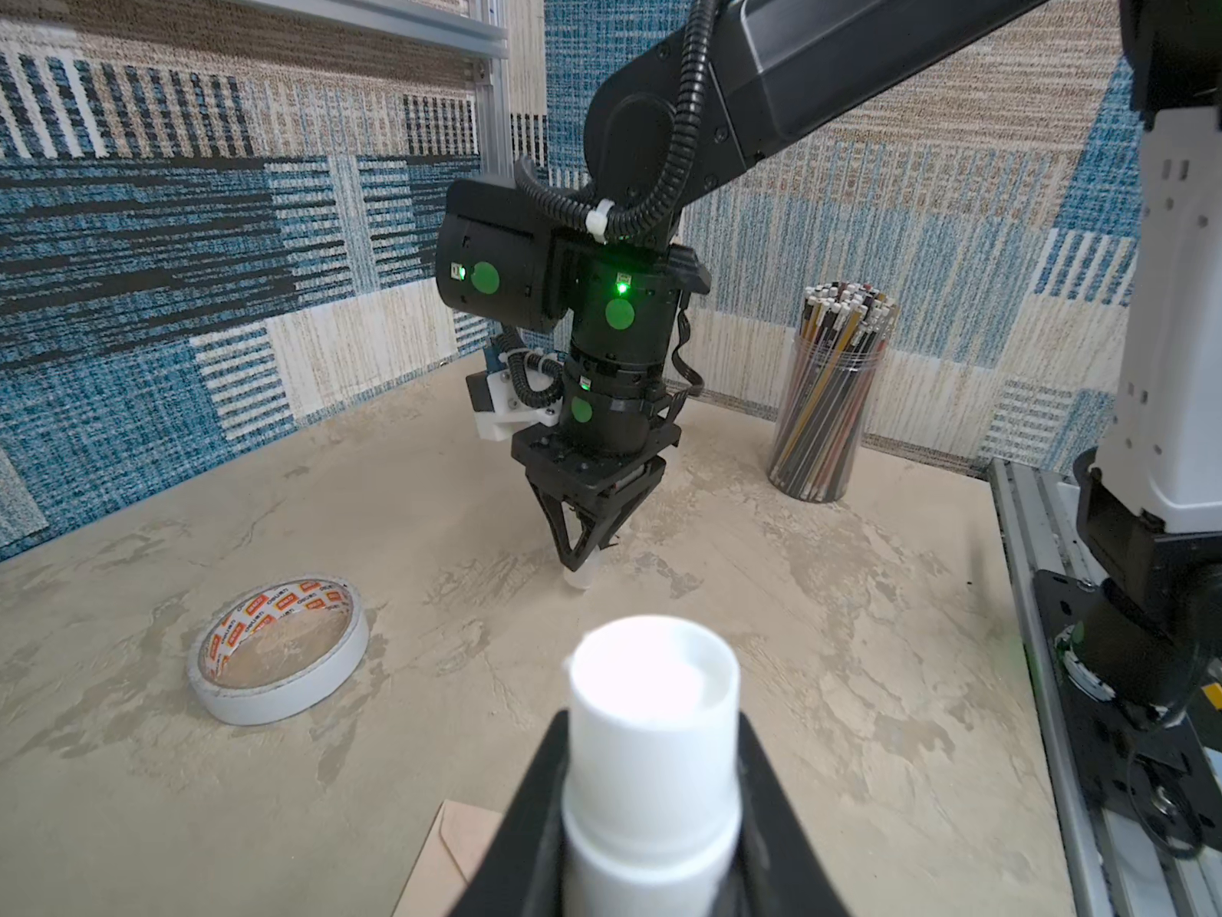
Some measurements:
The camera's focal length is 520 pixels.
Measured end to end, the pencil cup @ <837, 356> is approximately 179 millimeters.
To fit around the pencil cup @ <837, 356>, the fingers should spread 81 millimeters.
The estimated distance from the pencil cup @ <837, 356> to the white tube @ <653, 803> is 443 millimeters.
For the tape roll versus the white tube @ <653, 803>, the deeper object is the tape roll.
